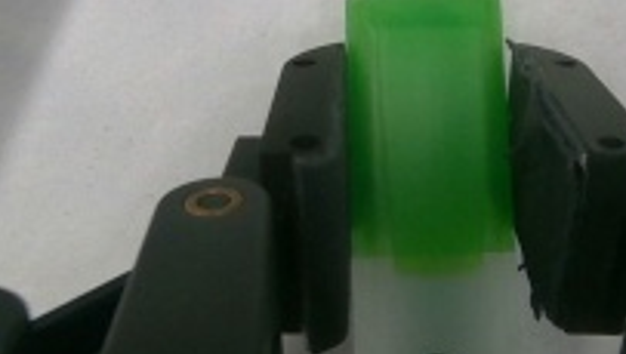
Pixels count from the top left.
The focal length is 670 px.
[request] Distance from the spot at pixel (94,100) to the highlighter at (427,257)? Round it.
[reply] Approximately 6 cm
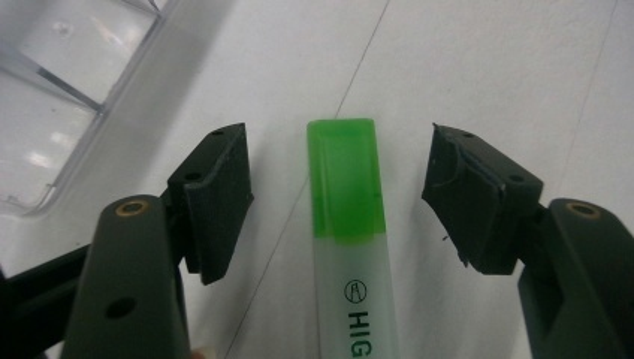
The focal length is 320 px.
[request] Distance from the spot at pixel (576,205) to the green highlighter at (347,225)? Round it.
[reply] Approximately 6 cm
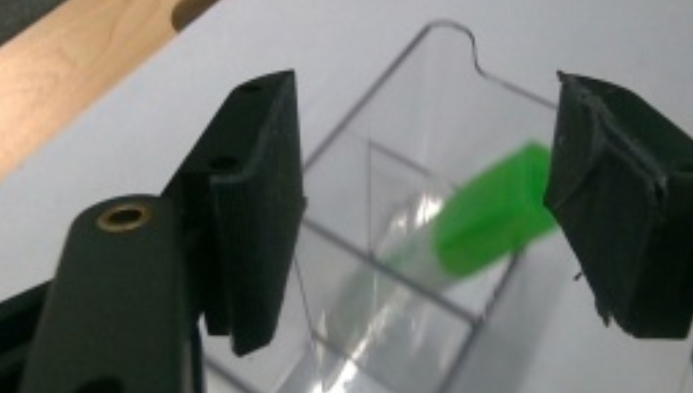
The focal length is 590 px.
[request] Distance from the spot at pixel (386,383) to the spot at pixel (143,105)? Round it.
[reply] Approximately 19 cm
